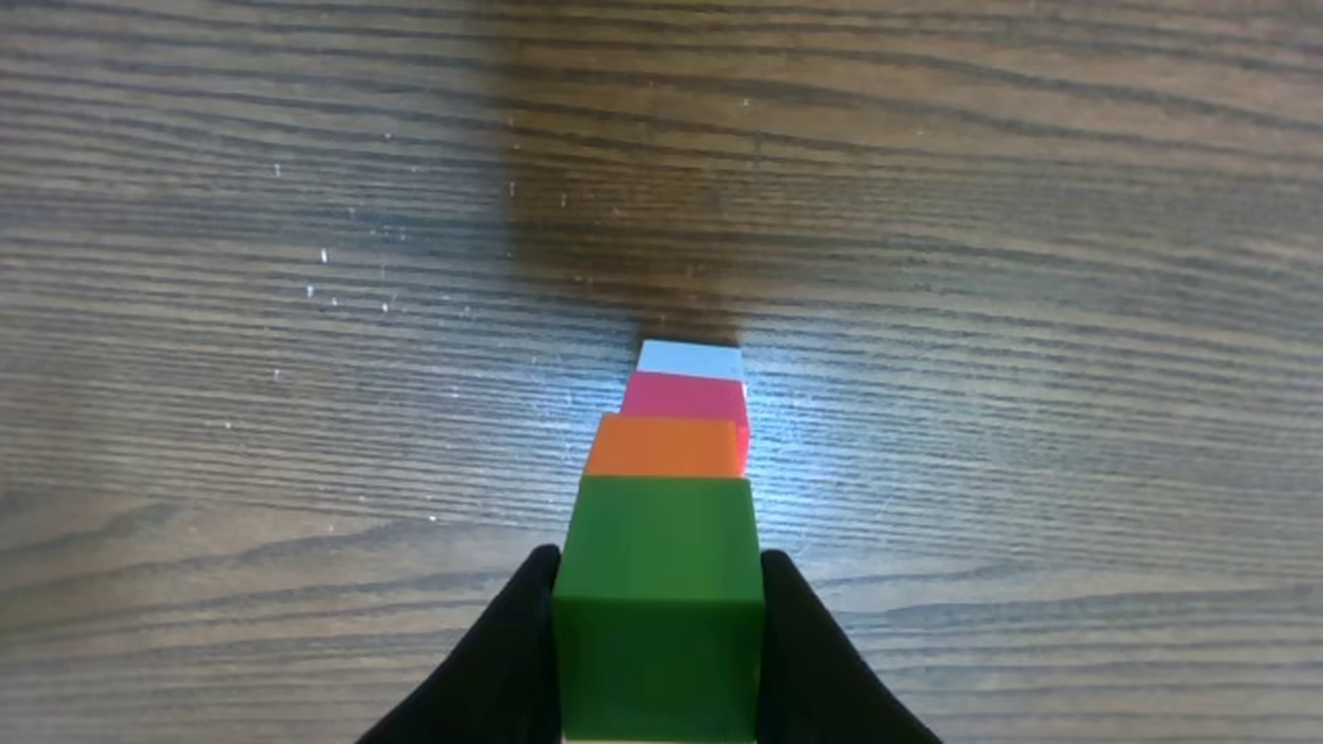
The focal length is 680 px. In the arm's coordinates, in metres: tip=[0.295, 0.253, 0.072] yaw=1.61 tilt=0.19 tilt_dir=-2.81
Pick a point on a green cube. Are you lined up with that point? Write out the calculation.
Green cube: pixel (660, 548)
Going straight down, the gripper lands at: (660, 586)
Gap right in the image ≈ 0.000 m
Gap up in the image ≈ 0.012 m
Image right, in the arm's axes = (cos(yaw), sin(yaw)) = (cos(1.61), sin(1.61)) = (-0.039, 0.999)
Image up, in the arm's axes = (-sin(yaw), cos(yaw)) = (-0.999, -0.039)
Move = gap right · image right + gap up · image up = 0.000 · (-0.039, 0.999) + 0.012 · (-0.999, -0.039) = (-0.012, 0.000) m
Target = tip + move = (0.295, 0.253) + (-0.012, 0.000) = (0.283, 0.253) m
Distance to move = √((-0.012)² + 0.000²) = 0.012 m
Lined up (within 0.02 m)? 0.012 < 0.02, so yes
